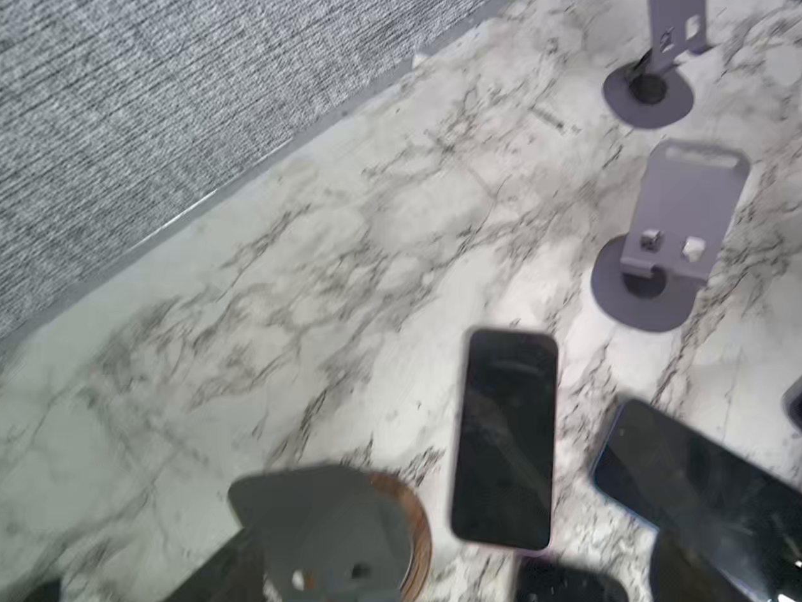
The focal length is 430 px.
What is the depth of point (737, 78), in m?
0.414
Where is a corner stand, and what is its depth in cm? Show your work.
Position in the image: (654, 263)
Edges: (624, 324), (715, 146)
Apparent size = √((715 - 624)² + (324 - 146)²) = 200 px
Physical size ≈ 13.4 cm
Distance from the camera = focal length · physical size / apparent size = 430 · 13.4 / 200 = 28.8 cm
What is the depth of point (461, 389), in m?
0.335
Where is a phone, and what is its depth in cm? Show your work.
Position in the image: (505, 447)
Edges: (459, 435), (553, 443)
Apparent size = √((553 - 459)² + (443 - 435)²) = 94 px
Physical size ≈ 6.8 cm
Distance from the camera = focal length · physical size / apparent size = 430 · 6.8 / 94 = 31.1 cm
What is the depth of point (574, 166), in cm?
39.5
